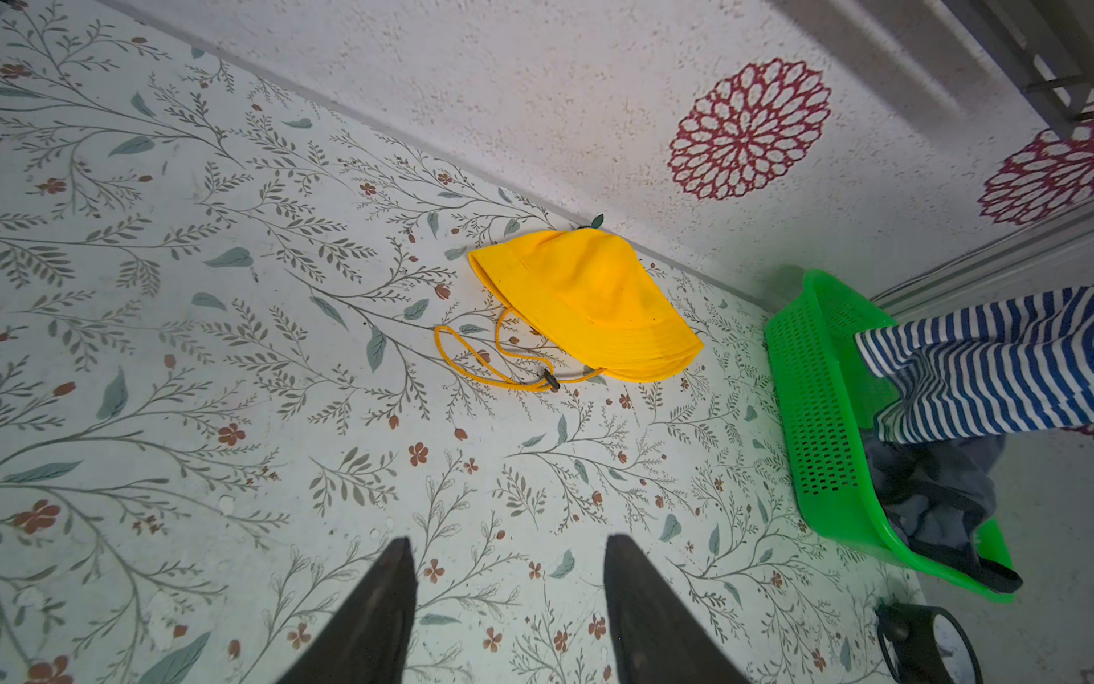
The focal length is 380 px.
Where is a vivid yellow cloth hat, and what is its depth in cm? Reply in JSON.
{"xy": [571, 281], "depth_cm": 43.1}
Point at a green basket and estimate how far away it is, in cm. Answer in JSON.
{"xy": [829, 393], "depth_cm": 46.8}
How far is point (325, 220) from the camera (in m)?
0.355
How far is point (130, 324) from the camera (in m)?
0.260
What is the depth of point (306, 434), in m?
0.279
